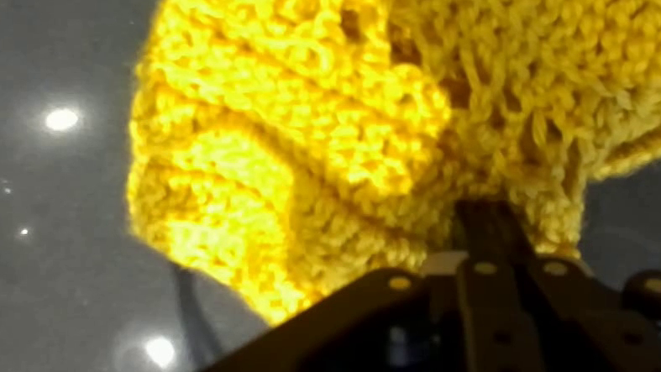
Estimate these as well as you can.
Question: Camera-to-point at x=297, y=55 range? Measure in millimeters. Leave out the unit.
Answer: 164

Question: Would you say the point at x=529, y=159 is behind the point at x=118, y=182, depth-wise, from the camera's view? Reply YES or NO.
Answer: NO.

Question: Which of the point at x=405, y=43 and the point at x=62, y=86 is at the greater distance from the camera?
Answer: point at x=62, y=86

Question: Can you tell how far the point at x=411, y=199 is from the camera? Measure in millimeters. Leave out the unit.
Answer: 160

Question: Let me know the depth of the point at x=259, y=171. Measure in millimeters. Leave out the unit.
Answer: 176

